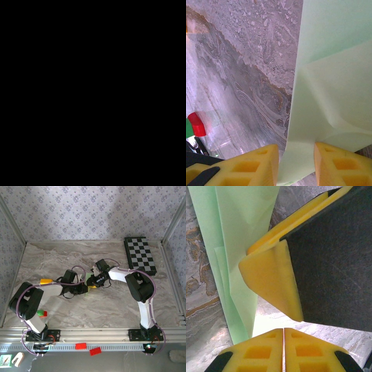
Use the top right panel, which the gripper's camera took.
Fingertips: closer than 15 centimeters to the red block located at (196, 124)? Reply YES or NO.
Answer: NO.
